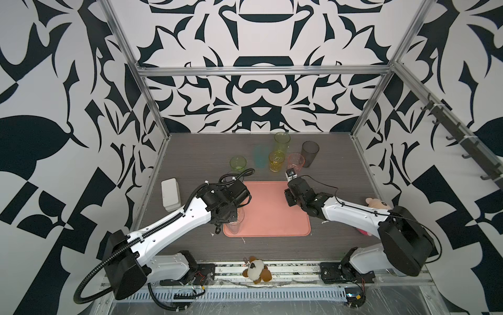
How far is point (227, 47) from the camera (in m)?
0.888
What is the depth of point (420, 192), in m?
0.795
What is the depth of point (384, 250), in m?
0.467
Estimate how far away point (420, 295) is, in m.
0.724
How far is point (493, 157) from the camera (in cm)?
55.0
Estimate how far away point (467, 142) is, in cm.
60.9
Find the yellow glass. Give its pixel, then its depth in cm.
(278, 157), 105.2 cm
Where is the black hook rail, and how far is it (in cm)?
(473, 150), 56.5 cm
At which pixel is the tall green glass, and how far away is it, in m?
(282, 138), 1.046 m
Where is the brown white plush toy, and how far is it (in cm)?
(256, 270), 73.6 cm
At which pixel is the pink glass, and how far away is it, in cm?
(296, 160), 105.0 cm
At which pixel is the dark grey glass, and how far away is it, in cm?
(310, 149), 99.2 cm
